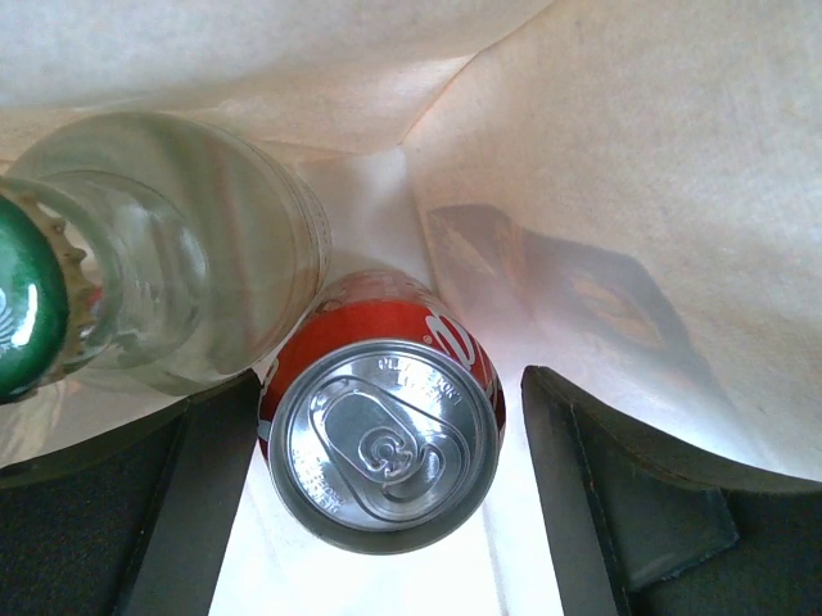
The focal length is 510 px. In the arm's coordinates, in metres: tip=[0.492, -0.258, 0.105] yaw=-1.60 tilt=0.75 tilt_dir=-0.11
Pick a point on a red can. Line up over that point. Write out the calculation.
Red can: pixel (382, 444)
Where the gripper would land: (391, 377)
Gap right in the image: about -0.004 m
Gap up in the image: about -0.005 m
Image right, in the arm's axes = (cos(yaw), sin(yaw)) = (cos(-1.60), sin(-1.60)) = (-0.029, -1.000)
Image up, in the arm's axes = (-sin(yaw), cos(yaw)) = (1.000, -0.029)
Move = gap right * image right + gap up * image up = -0.004 * (-0.029, -1.000) + (-0.005) * (1.000, -0.029) = (-0.005, 0.004) m
New position = tip + move = (0.492, -0.258) + (-0.005, 0.004) = (0.487, -0.254) m
Distance to move = sqrt((-0.005)^2 + 0.004^2) = 0.006 m
Lined up before the move (within 0.02 m)? 0.006 < 0.02, so yes
